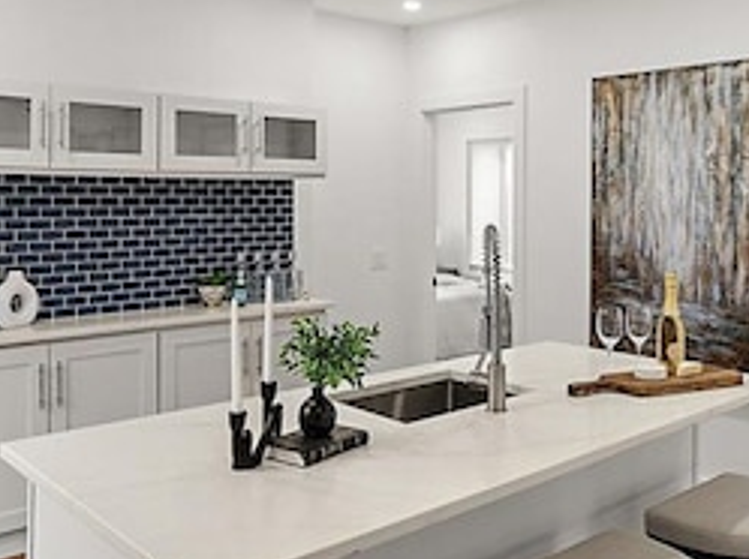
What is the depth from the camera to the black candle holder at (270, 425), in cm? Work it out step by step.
Edge pixels: (274, 380), (235, 470)
True size across the line of sight: about 19.9 cm
Size in pixels = sqrt((274 - 235)^2 + (470 - 380)^2) = 98 px
Focal length: about 870 px
Depth = focal length * true size / size in pixels = 870 * 19.9 / 98 = 176.7 cm
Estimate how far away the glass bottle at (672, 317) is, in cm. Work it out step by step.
Edge pixels: (672, 271), (672, 377)
True size across the line of sight: about 31.8 cm
Size in pixels = 377 - 271 = 106 px
Depth = focal length * true size / size in pixels = 870 * 31.8 / 106 = 261.0 cm
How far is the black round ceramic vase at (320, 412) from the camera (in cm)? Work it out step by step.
Edge pixels: (317, 384), (317, 441)
True size across the line of sight: about 12.3 cm
Size in pixels = 441 - 384 = 57 px
Depth = focal length * true size / size in pixels = 870 * 12.3 / 57 = 187.7 cm
